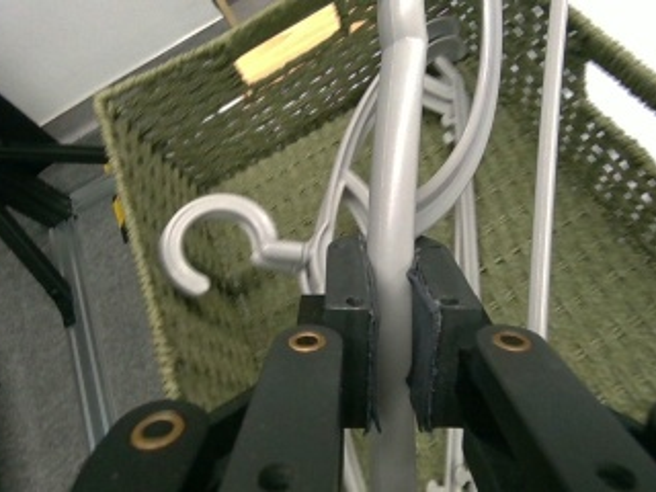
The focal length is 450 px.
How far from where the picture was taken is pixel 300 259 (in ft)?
0.833

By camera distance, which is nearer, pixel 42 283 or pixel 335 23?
pixel 335 23

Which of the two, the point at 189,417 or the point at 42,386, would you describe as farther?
the point at 42,386

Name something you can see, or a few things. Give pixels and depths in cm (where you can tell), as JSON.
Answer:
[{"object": "grey plastic hanger", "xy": [398, 124]}, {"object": "green woven basket", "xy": [642, 216], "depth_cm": 24.7}]

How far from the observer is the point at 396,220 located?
96 millimetres

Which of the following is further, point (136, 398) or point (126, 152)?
point (136, 398)

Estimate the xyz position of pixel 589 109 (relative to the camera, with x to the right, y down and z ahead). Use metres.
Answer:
(0.147, -0.077, 0.245)

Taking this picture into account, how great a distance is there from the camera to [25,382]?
3.600 feet

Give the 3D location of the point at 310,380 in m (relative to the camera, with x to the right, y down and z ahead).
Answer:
(-0.002, 0.019, 0.064)

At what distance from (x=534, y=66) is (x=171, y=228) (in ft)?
0.786

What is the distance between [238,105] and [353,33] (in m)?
0.100

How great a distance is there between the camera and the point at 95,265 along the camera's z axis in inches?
46.65

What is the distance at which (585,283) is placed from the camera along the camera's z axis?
268mm

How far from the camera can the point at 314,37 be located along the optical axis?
1.144 feet

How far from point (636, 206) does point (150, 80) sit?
30.8 cm

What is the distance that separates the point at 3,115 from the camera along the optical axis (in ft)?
3.446

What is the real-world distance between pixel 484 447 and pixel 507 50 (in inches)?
11.37

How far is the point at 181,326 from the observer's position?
0.739 ft
